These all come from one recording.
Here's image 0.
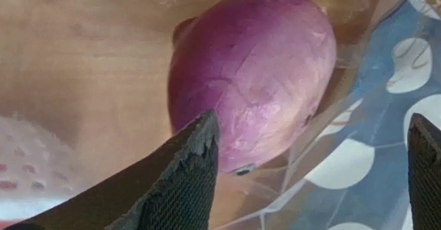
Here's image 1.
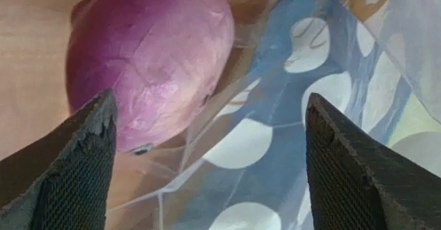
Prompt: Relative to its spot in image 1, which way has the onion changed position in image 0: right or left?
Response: right

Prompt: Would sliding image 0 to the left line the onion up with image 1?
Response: yes

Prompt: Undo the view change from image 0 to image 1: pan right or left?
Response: left

